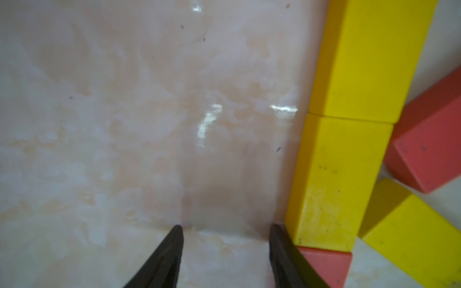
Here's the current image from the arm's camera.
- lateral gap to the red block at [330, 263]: Right by 0.05 metres
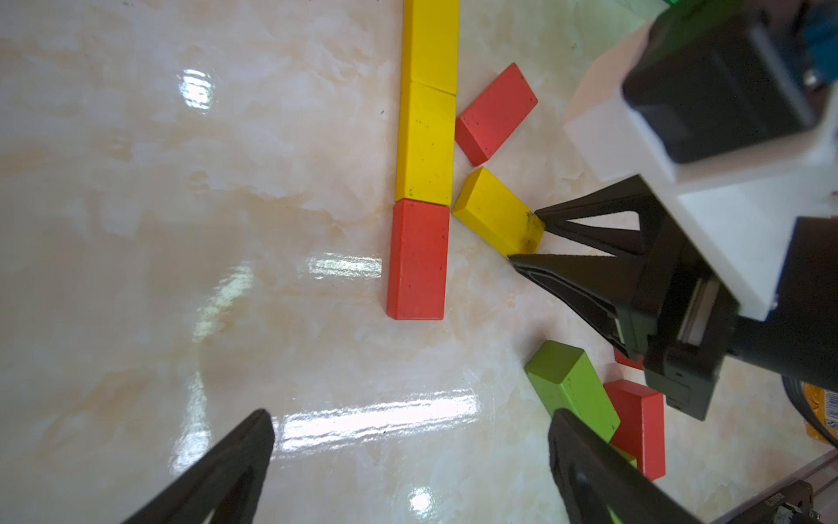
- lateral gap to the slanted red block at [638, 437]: Right by 0.16 metres
